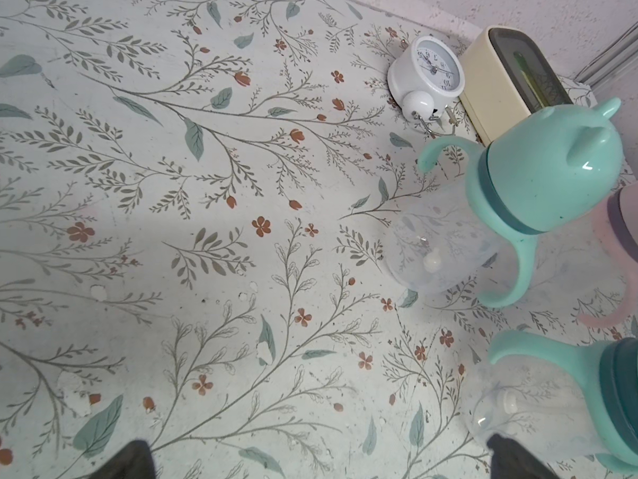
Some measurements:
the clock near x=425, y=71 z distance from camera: 0.41 m
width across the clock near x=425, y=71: 0.09 m
